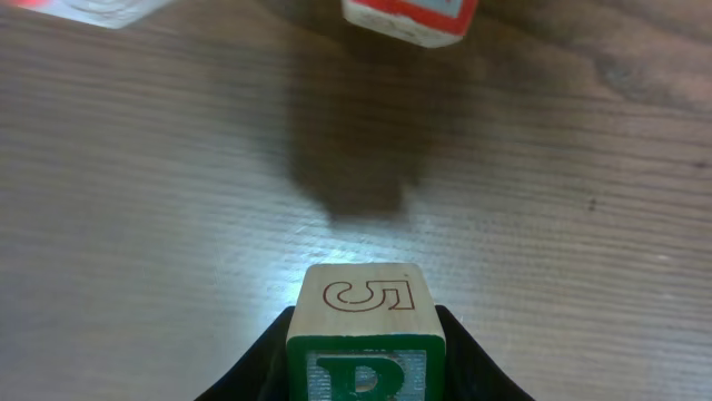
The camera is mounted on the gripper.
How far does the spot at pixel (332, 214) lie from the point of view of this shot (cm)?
Seen from the camera, the spot at pixel (332, 214) lies at a depth of 12.6 centimeters.
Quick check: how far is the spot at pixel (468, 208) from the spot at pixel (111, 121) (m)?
The distance of the spot at pixel (468, 208) from the spot at pixel (111, 121) is about 0.121 meters.
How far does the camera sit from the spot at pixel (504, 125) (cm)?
The range from the camera to the spot at pixel (504, 125) is 11.8 centimeters.
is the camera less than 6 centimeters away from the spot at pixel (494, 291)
No
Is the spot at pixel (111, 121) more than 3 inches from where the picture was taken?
Yes
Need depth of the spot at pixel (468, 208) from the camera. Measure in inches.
The spot at pixel (468, 208) lies at roughly 5.0 inches from the camera.
